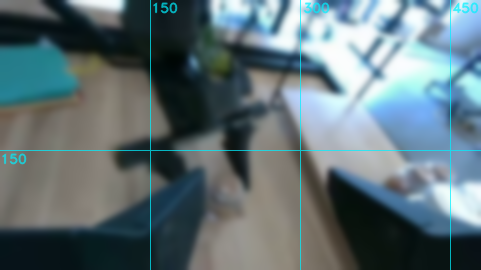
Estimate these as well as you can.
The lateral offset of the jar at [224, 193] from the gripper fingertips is 1.4 inches to the left.
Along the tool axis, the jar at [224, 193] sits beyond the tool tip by 5.6 inches.
